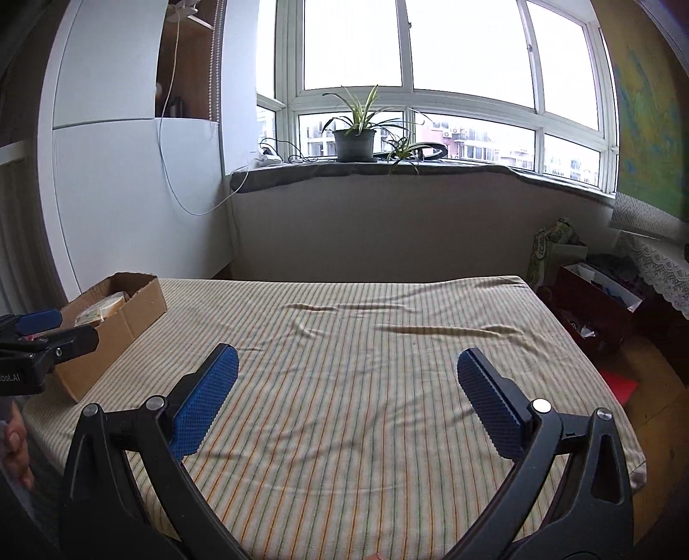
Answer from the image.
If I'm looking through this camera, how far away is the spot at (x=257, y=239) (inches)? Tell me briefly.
About 35.3 inches.
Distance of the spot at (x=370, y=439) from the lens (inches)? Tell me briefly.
About 7.7 inches from the camera.
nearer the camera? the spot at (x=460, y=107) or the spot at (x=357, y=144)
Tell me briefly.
The spot at (x=357, y=144) is nearer the lens.
